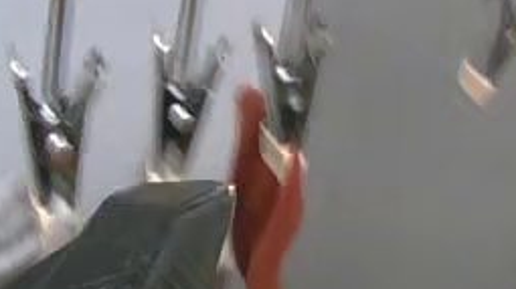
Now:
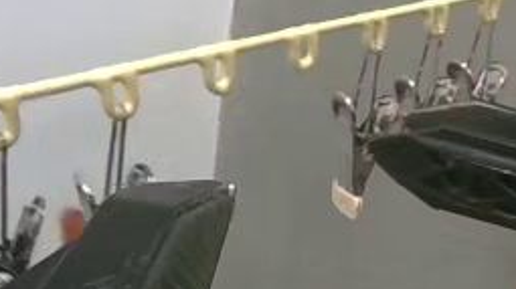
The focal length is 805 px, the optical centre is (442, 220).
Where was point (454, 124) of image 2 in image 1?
moved
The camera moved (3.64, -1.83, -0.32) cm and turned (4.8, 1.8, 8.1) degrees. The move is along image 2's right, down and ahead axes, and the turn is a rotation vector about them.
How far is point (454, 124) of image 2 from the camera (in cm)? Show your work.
Match in image 1: it moved, so can't triangulate
Depth ≈ 25.3 cm
